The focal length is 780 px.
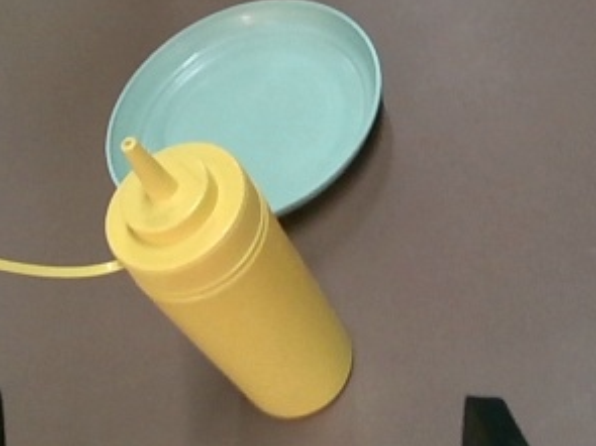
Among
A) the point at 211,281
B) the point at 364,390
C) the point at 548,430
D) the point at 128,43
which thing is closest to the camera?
the point at 211,281

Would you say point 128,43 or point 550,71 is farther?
point 128,43

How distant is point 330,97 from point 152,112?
135mm

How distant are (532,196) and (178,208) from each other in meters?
0.24

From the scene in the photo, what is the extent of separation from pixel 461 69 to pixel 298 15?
13.1cm

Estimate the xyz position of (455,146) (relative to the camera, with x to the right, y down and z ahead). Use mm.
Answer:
(98, -48, 485)

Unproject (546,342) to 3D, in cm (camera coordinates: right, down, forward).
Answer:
(12.6, 5.9, 40.6)

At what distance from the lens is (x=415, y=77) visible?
525 mm

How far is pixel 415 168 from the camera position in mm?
486

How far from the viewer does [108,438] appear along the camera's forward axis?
0.45 meters

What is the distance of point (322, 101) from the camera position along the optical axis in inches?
20.74

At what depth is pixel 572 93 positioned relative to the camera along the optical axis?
48.0 cm

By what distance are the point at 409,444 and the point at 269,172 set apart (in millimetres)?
192

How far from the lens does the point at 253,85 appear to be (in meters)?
0.56

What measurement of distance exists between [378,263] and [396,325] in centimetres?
4.1

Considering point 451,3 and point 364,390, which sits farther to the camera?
point 451,3

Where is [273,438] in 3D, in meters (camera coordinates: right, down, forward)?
(-0.013, 0.111, 0.422)

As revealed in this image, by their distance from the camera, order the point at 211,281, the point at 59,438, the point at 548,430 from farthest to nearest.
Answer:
1. the point at 59,438
2. the point at 548,430
3. the point at 211,281

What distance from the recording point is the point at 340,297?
0.46 m

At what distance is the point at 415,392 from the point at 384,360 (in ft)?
0.08

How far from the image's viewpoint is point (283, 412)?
417mm

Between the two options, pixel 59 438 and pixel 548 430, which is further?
pixel 59 438

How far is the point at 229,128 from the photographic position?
0.54 metres
